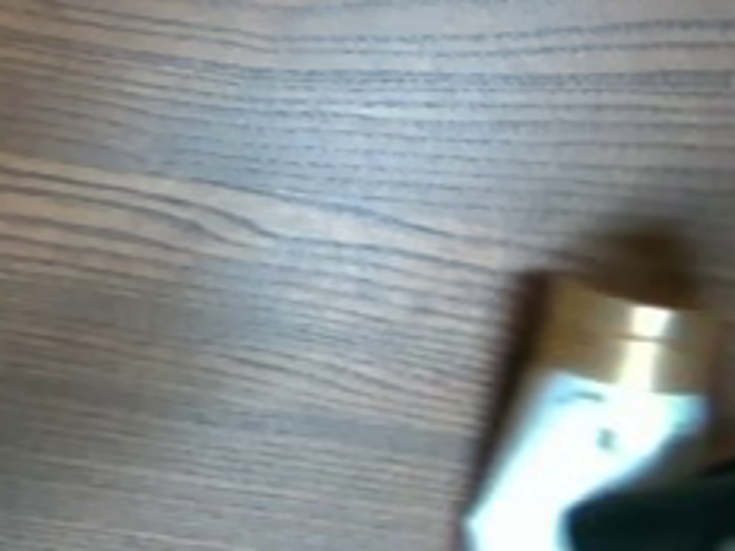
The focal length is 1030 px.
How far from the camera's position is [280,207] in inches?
13.45

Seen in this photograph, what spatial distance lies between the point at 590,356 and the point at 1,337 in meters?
0.19

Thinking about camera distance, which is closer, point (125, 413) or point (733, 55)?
point (125, 413)

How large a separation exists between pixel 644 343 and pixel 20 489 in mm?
204

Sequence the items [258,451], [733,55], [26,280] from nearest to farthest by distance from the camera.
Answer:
1. [26,280]
2. [258,451]
3. [733,55]

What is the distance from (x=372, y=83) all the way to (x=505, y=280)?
0.08 m

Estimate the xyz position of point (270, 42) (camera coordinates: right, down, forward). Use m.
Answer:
(-0.032, -0.076, 0.336)

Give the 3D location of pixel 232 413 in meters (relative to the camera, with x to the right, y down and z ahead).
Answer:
(-0.046, 0.046, 0.344)

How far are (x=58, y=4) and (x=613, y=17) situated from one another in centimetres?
18.4

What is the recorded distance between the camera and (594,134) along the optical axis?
1.191ft

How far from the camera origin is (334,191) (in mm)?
345

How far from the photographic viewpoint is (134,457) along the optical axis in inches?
13.32

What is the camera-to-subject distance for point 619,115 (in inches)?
14.35

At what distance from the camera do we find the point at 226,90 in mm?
334

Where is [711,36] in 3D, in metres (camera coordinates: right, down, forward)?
(0.114, -0.081, 0.369)

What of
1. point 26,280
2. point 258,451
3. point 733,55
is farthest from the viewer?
point 733,55

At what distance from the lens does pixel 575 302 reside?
0.34 m

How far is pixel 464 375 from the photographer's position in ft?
1.18

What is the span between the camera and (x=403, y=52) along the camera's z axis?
1.136 ft

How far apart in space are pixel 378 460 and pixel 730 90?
0.569ft

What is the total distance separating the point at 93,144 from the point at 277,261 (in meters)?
0.07

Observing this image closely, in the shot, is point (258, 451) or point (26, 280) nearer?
point (26, 280)
